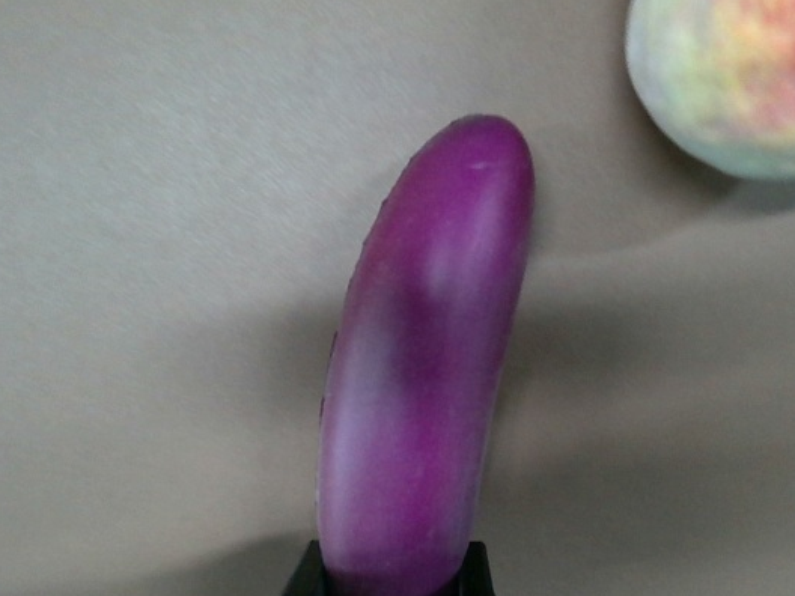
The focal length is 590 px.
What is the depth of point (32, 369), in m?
0.153
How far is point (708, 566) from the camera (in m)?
0.173
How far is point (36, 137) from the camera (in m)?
0.143
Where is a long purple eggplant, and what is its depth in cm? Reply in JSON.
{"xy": [434, 288], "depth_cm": 11.6}
